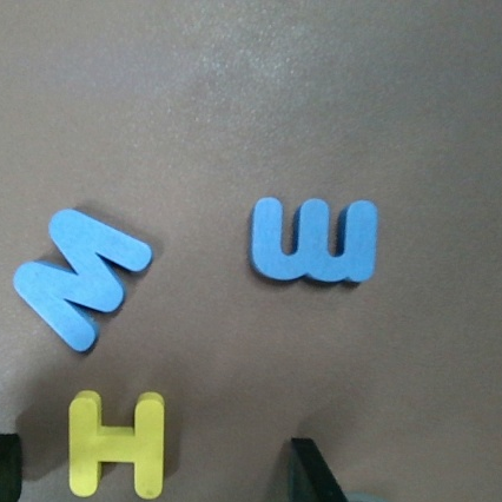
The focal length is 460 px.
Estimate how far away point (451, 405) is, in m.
0.144
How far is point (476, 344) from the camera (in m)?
0.142
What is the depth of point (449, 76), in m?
0.137
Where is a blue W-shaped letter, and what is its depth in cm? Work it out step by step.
Pixel: (53, 289)
Opposite edges: (45, 320), (110, 227)
Apparent size = sqrt((110 - 45)^2 + (320 - 227)^2) = 113 px
Real size ≈ 3.4 cm
Distance from the camera = focal length * real size / apparent size = 460 * 3.4 / 113 = 13.8 cm
